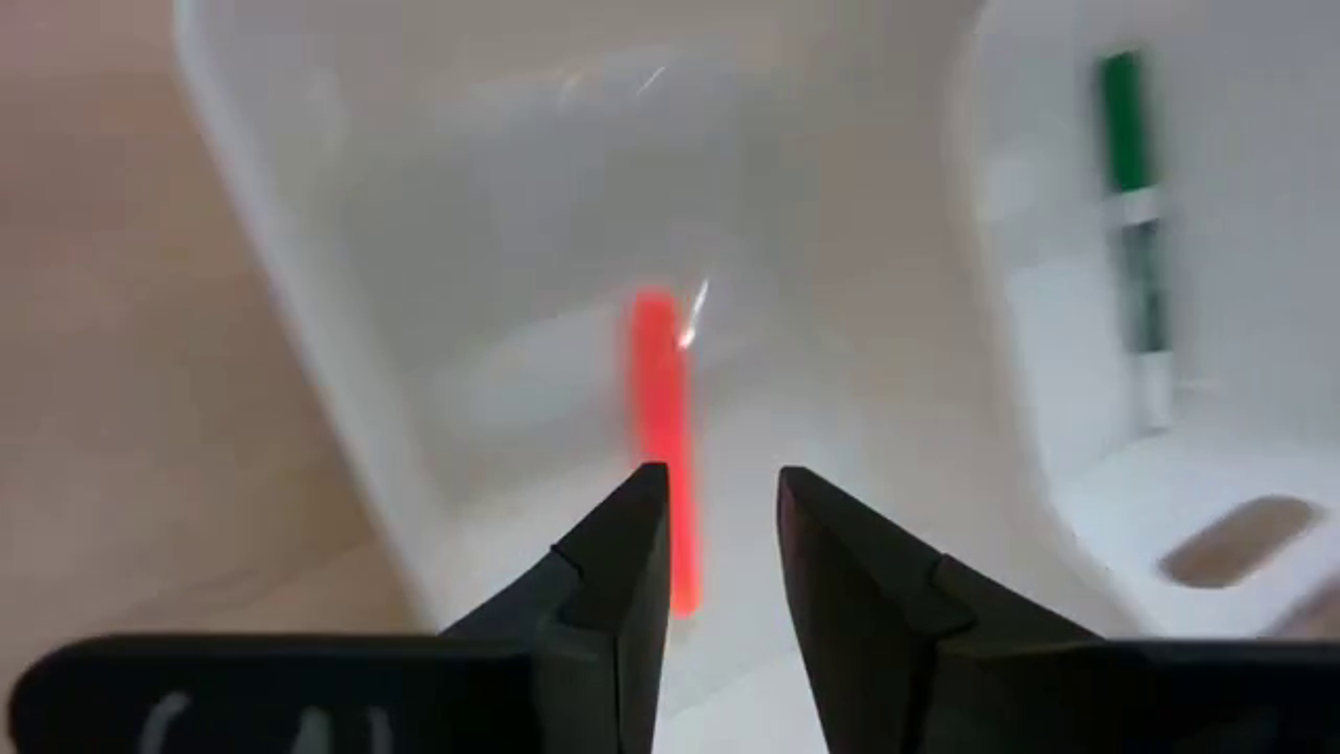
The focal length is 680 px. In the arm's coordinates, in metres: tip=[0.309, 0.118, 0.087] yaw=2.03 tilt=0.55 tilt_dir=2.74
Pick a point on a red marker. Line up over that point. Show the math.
Red marker: pixel (660, 430)
Where the gripper would land: (592, 455)
Error right in the image ≈ 0.019 m
Error up in the image ≈ 0.006 m
Image right, in the arm's axes = (cos(yaw), sin(yaw)) = (cos(2.03), sin(2.03)) = (-0.443, 0.896)
Image up, in the arm's axes = (-sin(yaw), cos(yaw)) = (-0.896, -0.443)
Move = error right × image right + error up × image up = 0.019 × (-0.443, 0.896) + 0.006 × (-0.896, -0.443) = (-0.014, 0.014) m
New position = tip + move = (0.309, 0.118) + (-0.014, 0.014) = (0.295, 0.132) m
Length of the move = √((-0.014)² + 0.014²) = 0.01980 m
Lined up to begin with (within 0.02 m)? 0.01980 < 0.02, so yes
